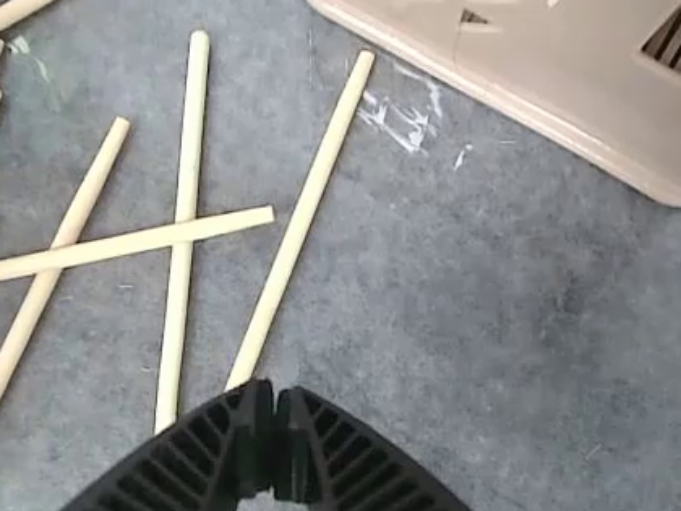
Input: Work out how far the basket at pixel 527,26 is from the camera's viewpoint. Roughly is fine. Tell me briefly.
Output: I'd estimate 7 inches.
Input: How much distance separates the camera from the surface at 232,330? Roughly is fine. Tell me briefly.
Output: Roughly 8 inches.
Input: How far does the lone chopstick at pixel 294,229 sit from the basket at pixel 527,26? Roughly is fine. Tell me briefly.
Output: About 3 inches, straight-line.
Input: Tell me the distance between the camera and the surface at 613,425. Roughly is fine. Tell me briefly.
Output: That's 8 inches.
